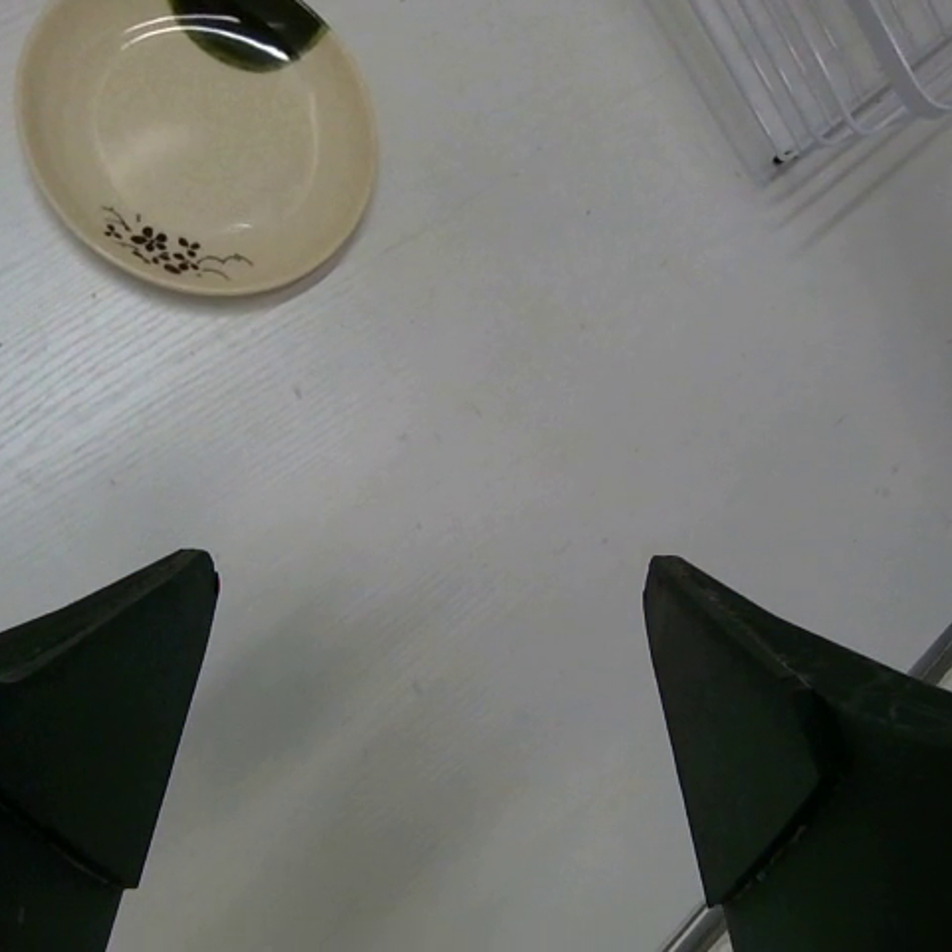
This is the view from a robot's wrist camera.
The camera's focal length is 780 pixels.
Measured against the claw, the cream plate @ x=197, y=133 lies left.
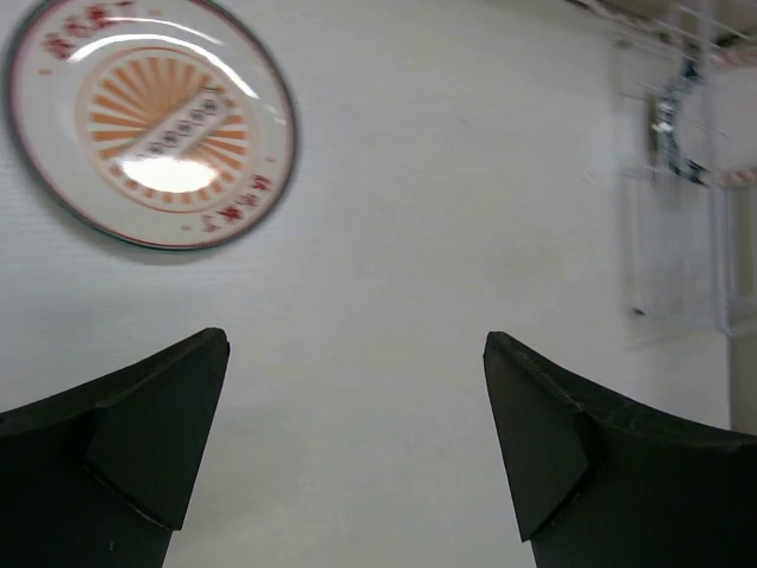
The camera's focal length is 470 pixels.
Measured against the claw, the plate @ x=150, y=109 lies left.
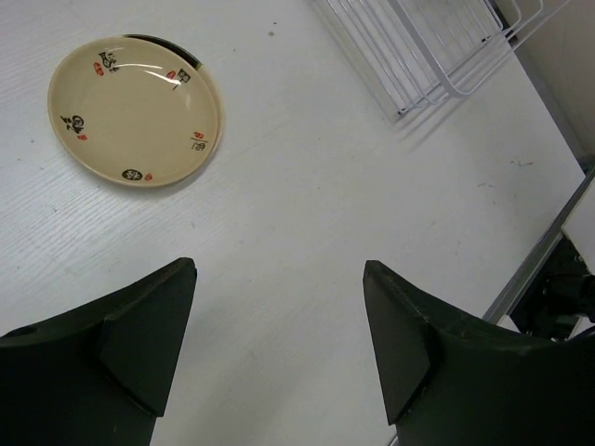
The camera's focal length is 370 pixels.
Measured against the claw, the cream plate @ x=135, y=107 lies left.
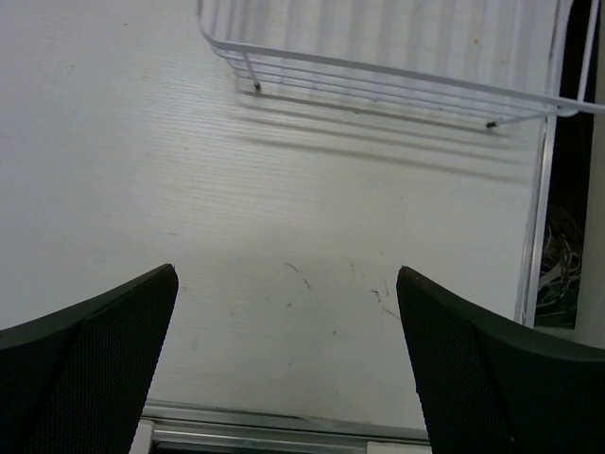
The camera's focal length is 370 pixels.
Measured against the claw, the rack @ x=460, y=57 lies right.
